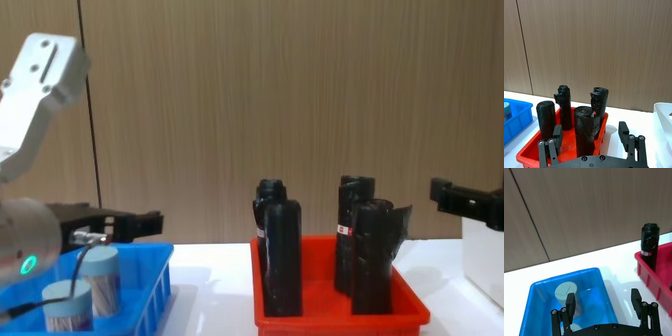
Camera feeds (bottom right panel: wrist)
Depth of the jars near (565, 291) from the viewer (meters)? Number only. 0.298
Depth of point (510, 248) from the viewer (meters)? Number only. 0.493
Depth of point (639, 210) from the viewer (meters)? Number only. 0.503
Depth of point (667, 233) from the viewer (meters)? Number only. 0.585
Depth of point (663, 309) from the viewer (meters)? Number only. 0.315
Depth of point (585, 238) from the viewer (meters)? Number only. 0.527
